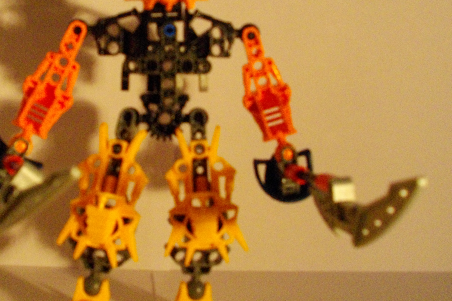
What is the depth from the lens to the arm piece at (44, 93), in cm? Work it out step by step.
Edge pixels: (81, 20), (18, 151)
Real span across the view ≈ 6.6 cm
Span in the image = √((81 − 18)² + (151 − 20)²) = 145 px
Focal length ≈ 700 px
Depth = focal length × real span ÷ span in the image = 700 × 6.6 ÷ 145 = 31.9 cm
